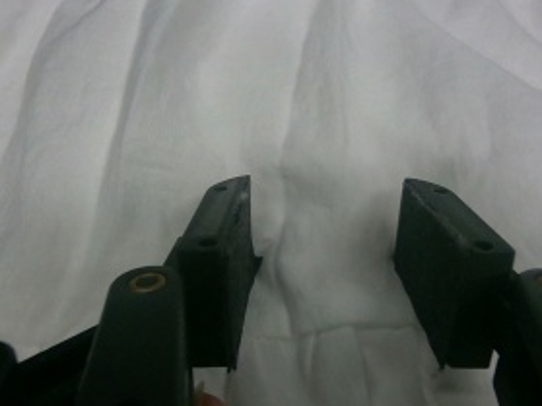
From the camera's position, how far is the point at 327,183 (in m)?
0.124

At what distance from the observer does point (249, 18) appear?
0.168 m

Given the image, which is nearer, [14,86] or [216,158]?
[216,158]

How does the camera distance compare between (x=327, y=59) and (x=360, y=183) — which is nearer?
(x=360, y=183)

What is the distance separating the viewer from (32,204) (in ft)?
0.418

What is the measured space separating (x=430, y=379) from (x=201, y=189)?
7.8cm

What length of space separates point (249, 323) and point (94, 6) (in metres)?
0.149

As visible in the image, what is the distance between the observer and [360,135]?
0.133 m

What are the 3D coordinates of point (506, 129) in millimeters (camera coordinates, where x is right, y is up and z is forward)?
(75, 24, 132)

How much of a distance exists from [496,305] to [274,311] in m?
0.051

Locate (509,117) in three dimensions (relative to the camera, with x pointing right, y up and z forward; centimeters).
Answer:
(7.8, 2.8, 13.4)

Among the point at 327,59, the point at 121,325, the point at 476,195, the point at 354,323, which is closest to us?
the point at 121,325

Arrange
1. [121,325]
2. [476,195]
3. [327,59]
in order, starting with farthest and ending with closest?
[327,59]
[476,195]
[121,325]

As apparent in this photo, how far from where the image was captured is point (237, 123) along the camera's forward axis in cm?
14.2

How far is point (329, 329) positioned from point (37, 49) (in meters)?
0.156

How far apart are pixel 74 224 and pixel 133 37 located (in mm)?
84

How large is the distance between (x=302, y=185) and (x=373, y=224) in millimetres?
24

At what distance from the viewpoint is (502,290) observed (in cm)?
7.3

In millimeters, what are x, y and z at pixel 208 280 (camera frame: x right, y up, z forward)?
(-11, -14, 77)

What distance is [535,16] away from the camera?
6.38 inches

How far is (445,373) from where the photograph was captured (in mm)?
93

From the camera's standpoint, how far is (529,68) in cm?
15.0
